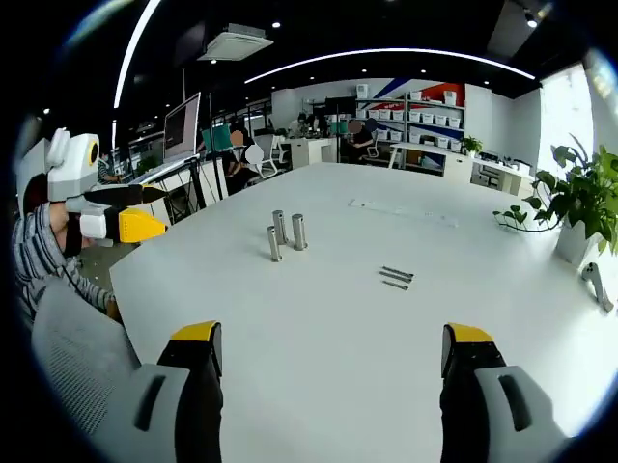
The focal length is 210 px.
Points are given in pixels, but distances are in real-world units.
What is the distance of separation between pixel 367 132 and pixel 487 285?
4.230 m

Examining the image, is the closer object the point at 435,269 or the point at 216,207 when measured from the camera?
the point at 435,269

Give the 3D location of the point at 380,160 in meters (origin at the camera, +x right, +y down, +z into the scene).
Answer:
(1.353, -1.731, 4.328)

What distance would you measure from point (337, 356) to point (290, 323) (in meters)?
0.072

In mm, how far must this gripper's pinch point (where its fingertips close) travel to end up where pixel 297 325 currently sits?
118

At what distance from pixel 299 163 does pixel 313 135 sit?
3.690 feet

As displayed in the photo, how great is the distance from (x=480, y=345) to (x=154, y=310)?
0.384 metres

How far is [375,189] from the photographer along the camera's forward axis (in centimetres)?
67.9

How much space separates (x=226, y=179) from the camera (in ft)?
7.149

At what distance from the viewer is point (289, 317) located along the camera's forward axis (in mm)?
239

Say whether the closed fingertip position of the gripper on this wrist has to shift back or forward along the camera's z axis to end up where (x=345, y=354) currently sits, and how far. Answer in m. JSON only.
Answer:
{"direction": "forward", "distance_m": 0.066}

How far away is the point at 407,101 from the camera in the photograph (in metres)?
3.885

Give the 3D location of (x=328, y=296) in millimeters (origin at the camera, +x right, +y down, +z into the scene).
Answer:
(9, 82, 270)

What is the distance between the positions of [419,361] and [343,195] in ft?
1.737

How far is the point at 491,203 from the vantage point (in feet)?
1.944

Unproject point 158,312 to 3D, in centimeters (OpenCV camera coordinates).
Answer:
(-25.3, 11.8, 22.6)

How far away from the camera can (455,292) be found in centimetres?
25.1

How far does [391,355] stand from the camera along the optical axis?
0.604ft

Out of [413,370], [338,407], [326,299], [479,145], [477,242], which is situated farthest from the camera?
[479,145]

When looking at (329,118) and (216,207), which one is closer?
(216,207)

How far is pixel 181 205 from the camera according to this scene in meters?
2.183

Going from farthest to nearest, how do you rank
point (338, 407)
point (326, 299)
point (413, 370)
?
1. point (326, 299)
2. point (413, 370)
3. point (338, 407)

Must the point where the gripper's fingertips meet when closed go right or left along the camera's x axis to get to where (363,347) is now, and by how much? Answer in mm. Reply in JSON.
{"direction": "right", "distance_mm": 42}

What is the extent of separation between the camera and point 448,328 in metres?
0.087

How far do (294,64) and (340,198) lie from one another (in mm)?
4923

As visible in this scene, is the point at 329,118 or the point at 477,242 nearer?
the point at 477,242

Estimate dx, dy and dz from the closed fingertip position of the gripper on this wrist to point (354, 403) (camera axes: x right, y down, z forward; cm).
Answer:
(2.7, 9.4, 1.5)
